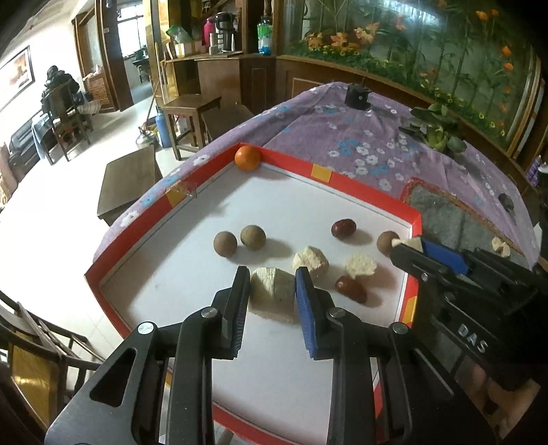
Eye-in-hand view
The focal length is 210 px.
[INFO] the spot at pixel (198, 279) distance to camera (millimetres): 172
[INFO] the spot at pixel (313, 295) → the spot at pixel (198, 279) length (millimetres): 117
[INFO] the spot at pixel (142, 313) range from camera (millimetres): 146
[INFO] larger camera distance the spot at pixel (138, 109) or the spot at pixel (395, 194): spot at pixel (138, 109)
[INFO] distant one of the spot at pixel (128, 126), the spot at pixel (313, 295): spot at pixel (128, 126)
